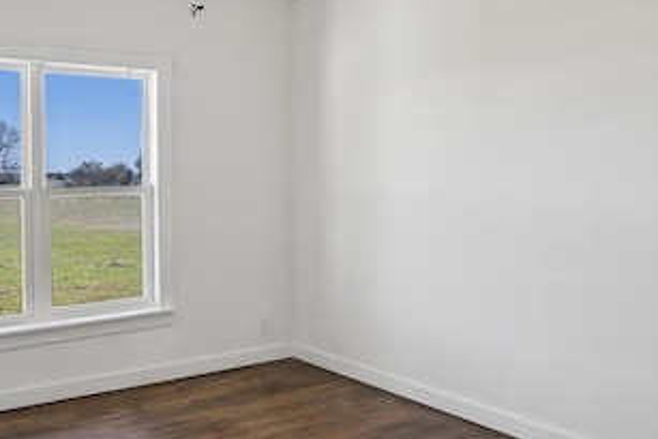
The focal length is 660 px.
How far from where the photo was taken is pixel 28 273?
12.4 feet

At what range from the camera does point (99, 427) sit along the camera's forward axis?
11.5 ft

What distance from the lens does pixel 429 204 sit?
4024 millimetres

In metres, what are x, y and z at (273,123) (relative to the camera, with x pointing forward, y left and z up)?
(4.80, 0.42, 0.71)

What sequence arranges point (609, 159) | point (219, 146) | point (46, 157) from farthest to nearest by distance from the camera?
point (219, 146), point (46, 157), point (609, 159)

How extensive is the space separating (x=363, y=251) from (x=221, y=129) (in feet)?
4.15

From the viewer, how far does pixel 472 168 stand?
3782 mm

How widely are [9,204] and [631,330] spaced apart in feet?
10.7

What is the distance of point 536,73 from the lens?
3462mm

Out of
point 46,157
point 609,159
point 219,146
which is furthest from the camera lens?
point 219,146

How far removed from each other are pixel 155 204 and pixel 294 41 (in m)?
1.61

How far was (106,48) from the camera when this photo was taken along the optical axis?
3.89m

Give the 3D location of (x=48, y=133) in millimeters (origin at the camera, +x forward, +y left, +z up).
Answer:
(3807, 1717, 520)

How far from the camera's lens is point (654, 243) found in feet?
10.2

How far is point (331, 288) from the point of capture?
15.4ft

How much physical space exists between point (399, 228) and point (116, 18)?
2.20 m

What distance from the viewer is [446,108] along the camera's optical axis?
389 cm

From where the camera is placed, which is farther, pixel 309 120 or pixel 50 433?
pixel 309 120

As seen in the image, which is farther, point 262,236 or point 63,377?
point 262,236

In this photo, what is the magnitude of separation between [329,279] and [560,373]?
1684 mm

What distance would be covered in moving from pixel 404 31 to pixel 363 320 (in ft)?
6.10

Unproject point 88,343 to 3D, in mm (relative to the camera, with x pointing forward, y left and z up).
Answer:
(3966, 1480, -764)

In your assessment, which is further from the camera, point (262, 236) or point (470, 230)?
point (262, 236)
